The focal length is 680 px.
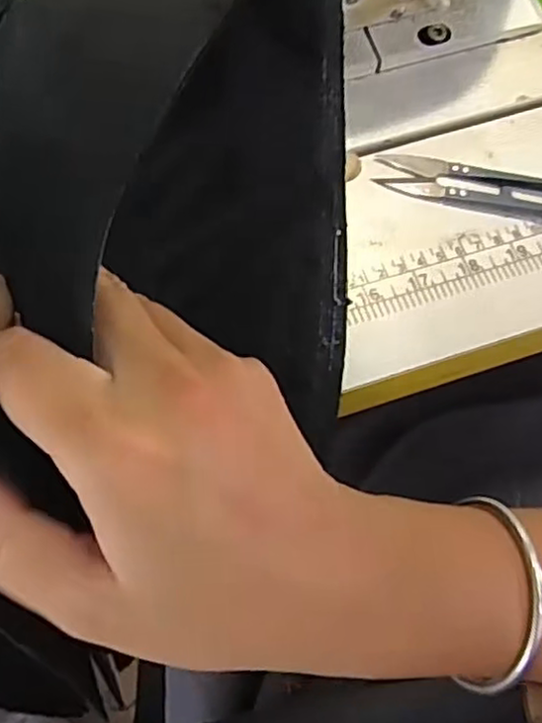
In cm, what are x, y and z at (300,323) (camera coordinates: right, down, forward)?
(1.2, -1.5, 27.9)

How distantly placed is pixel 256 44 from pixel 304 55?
0.019 meters

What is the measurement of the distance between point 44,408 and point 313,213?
15.5 centimetres

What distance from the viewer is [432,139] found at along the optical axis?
1.149 feet

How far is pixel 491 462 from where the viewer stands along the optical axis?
461mm

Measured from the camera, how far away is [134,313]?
189 mm

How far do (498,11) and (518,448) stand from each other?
0.268m

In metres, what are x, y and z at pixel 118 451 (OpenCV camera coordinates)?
(-0.036, 0.021, 0.159)

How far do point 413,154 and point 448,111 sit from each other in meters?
0.034

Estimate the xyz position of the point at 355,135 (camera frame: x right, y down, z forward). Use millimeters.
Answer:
(43, -116, 347)

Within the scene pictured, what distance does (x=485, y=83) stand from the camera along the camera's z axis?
360mm

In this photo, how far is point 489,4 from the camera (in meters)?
0.359

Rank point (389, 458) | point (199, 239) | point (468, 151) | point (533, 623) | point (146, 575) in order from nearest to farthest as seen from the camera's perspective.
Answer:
point (146, 575), point (533, 623), point (199, 239), point (468, 151), point (389, 458)

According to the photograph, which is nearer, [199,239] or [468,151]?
[199,239]

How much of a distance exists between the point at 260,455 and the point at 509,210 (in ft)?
0.716

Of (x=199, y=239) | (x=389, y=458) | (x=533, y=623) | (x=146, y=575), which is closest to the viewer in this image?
(x=146, y=575)

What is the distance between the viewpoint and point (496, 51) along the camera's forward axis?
364 millimetres

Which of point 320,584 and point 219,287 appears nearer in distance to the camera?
point 320,584

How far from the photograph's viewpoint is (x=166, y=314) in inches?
7.80

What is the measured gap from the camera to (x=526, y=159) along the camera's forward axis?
0.346 meters

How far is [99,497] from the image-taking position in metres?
0.161

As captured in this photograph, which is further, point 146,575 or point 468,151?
point 468,151

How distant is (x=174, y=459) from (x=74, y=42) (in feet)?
0.453
